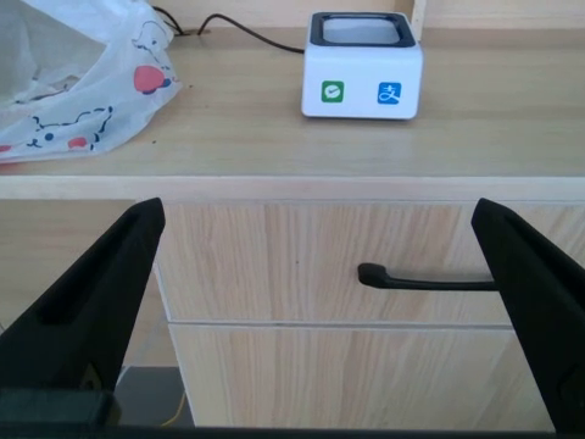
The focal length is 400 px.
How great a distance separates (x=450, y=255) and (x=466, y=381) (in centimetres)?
17.3

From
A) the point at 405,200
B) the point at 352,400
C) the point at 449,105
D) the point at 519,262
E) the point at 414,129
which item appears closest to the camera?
the point at 519,262

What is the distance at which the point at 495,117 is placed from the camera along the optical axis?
0.31 m

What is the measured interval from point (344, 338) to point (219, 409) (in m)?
0.17

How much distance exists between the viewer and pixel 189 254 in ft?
0.93

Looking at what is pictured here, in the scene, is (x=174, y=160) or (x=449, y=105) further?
(x=449, y=105)

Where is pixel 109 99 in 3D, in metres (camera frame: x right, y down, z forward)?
(-0.132, -0.086, 0.281)

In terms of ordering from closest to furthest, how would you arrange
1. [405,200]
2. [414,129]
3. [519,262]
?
[519,262] → [405,200] → [414,129]

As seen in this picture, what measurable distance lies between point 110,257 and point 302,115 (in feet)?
0.82

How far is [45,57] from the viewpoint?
0.42 m

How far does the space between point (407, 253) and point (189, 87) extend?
0.26m

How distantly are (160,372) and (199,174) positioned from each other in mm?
1008

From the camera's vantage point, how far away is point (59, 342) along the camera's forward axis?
7.2 cm

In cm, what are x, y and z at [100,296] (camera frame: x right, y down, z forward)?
(-4.2, 1.7, 8.4)

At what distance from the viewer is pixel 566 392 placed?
0.08m

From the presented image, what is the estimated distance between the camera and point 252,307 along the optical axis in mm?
319

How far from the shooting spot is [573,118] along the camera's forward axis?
0.31 m

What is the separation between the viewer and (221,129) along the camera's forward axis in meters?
0.30

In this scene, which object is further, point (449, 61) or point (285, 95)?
point (449, 61)

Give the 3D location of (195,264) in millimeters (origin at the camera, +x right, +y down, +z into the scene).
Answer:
(-72, 34, 290)

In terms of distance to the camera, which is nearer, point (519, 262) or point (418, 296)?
point (519, 262)

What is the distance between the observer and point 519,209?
25.4cm

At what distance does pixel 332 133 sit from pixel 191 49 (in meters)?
0.28
